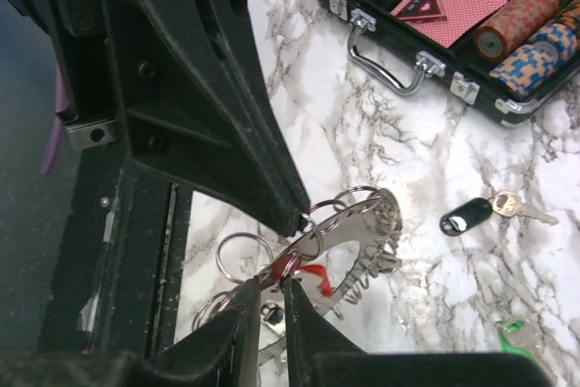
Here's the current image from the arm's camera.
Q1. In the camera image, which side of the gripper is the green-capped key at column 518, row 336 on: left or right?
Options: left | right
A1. right

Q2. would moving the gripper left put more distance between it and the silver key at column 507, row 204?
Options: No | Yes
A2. Yes

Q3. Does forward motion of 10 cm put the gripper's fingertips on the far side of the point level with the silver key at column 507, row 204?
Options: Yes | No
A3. No

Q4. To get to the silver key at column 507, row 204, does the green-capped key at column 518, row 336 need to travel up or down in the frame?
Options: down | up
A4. up

